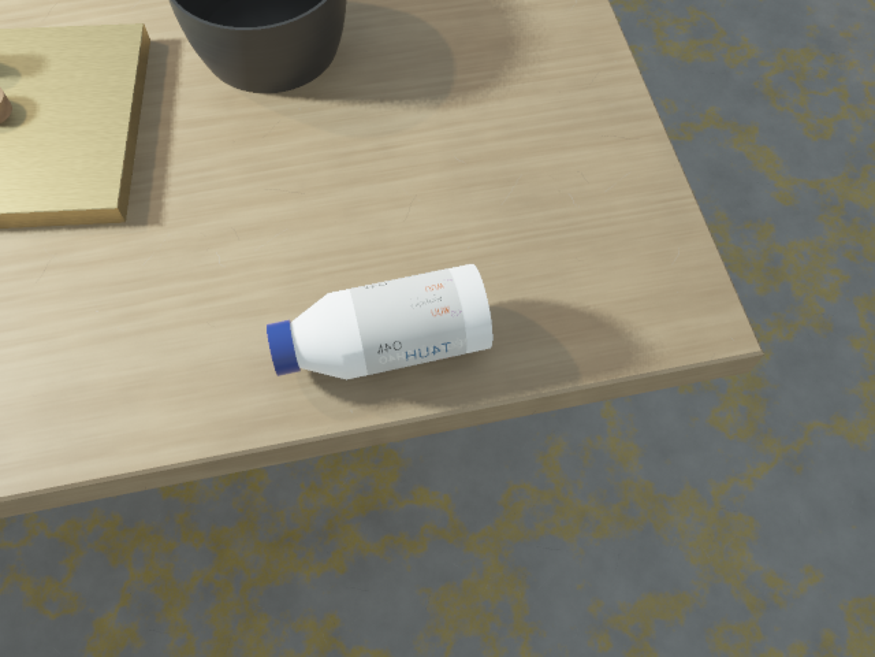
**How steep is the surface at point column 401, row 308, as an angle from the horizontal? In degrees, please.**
9

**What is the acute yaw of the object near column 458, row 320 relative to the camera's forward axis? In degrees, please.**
75

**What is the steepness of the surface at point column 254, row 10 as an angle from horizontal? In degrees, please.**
0

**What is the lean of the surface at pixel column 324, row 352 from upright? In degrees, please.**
37

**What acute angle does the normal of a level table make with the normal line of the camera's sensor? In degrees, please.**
28

